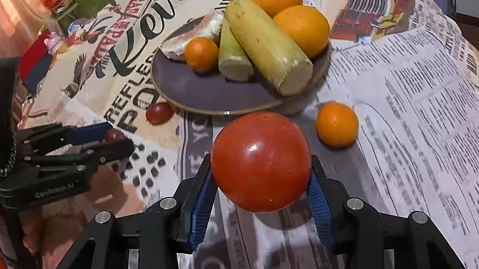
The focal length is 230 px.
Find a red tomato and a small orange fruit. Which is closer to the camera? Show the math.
Red tomato: pixel (260, 155), depth: about 9.0 cm
Small orange fruit: pixel (337, 122), depth: about 15.7 cm
Depths: 9.0 < 15.7
Closer: red tomato
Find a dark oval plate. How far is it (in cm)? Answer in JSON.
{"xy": [208, 94], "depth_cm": 20.8}
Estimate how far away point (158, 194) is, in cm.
15.6
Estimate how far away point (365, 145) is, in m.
0.162
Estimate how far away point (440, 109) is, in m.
0.162
